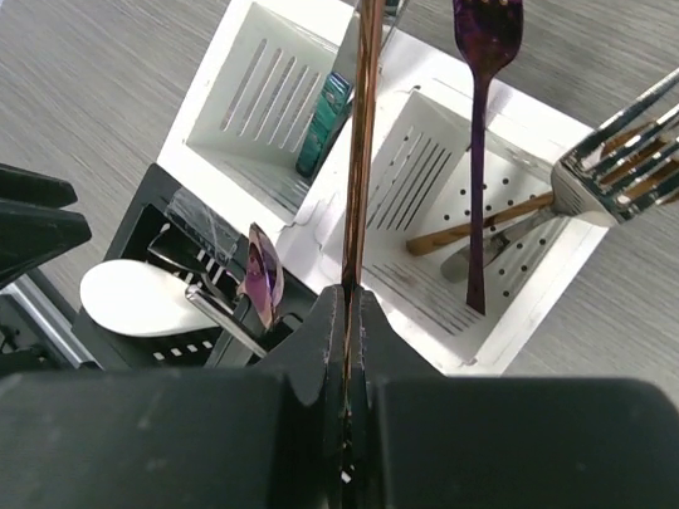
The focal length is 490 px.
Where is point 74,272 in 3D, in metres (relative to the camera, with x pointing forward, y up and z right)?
(0.469, -0.016, -0.248)

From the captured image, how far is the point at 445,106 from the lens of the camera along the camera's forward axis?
178 mm

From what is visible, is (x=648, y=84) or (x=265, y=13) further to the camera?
(x=648, y=84)

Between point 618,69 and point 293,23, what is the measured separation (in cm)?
18.2

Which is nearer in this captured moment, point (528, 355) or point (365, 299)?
point (365, 299)

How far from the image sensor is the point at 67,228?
207 mm

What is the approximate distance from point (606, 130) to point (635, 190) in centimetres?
1.8

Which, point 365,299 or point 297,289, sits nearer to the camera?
point 365,299

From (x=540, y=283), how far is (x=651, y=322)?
141mm

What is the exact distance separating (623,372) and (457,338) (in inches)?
5.38

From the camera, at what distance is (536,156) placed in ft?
0.545

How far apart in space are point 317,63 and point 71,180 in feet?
1.035

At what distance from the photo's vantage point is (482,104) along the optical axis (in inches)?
6.45

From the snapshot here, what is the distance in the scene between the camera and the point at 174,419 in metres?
0.034

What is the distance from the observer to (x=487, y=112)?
171 mm

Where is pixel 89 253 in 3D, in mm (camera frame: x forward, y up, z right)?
(459, 1, -229)

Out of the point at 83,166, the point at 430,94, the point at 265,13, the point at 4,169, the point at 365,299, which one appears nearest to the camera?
the point at 365,299

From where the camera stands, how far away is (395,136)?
0.193m

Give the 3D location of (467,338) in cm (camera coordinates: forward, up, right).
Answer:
(19.6, -3.4, 5.1)

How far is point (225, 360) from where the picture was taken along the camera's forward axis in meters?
0.223

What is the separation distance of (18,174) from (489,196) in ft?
0.794

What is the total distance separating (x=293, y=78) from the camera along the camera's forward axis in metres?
0.267

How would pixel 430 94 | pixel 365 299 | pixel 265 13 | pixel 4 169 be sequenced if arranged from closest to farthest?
pixel 365 299 < pixel 430 94 < pixel 4 169 < pixel 265 13
